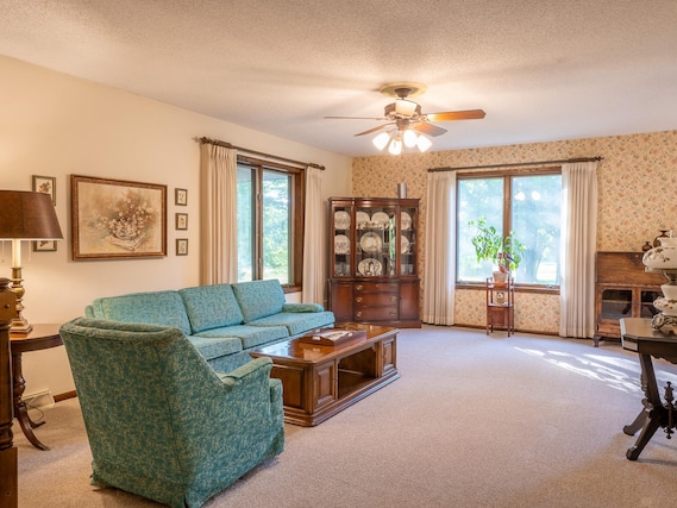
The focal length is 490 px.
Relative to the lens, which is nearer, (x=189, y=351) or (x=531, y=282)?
(x=189, y=351)

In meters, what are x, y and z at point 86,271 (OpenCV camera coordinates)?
(-2.17, 0.15, 4.32)

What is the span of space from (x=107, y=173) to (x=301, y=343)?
2304 millimetres

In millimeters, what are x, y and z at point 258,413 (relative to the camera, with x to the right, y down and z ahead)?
(-452, 906, 2827)

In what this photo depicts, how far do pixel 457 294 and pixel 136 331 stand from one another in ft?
19.4

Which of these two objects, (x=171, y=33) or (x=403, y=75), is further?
(x=403, y=75)

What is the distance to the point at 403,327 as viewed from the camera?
7.31 meters

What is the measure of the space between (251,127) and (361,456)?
4254mm

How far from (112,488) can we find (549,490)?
92.2 inches

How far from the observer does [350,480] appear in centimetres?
278

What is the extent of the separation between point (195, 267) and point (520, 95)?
3.73 m

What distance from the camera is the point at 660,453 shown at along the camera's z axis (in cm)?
306

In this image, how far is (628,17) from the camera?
295 centimetres

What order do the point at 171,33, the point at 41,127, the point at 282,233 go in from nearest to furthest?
1. the point at 171,33
2. the point at 41,127
3. the point at 282,233

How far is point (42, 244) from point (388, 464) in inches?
124

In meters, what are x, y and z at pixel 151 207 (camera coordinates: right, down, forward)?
(-1.81, -0.45, 4.86)

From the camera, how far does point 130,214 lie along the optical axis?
4.66 metres

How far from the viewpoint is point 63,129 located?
163 inches

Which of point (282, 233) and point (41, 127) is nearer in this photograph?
point (41, 127)

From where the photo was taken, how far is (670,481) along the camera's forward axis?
2714 mm

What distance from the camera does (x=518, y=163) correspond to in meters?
6.98

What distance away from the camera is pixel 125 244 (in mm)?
4626

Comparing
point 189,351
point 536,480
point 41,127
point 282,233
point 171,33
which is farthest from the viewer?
point 282,233
